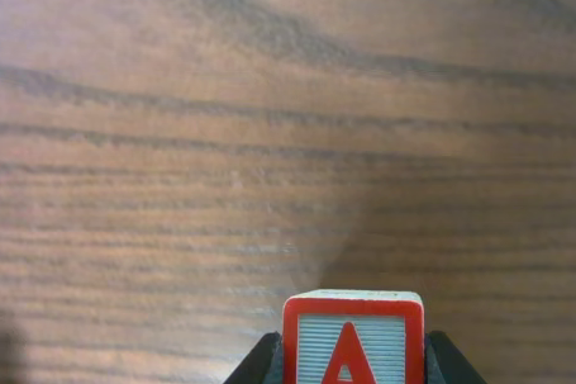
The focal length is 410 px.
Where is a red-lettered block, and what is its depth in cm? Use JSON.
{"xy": [352, 330], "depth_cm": 8.2}
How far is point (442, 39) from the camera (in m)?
0.12
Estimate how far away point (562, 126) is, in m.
0.12
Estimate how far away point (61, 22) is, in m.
0.14
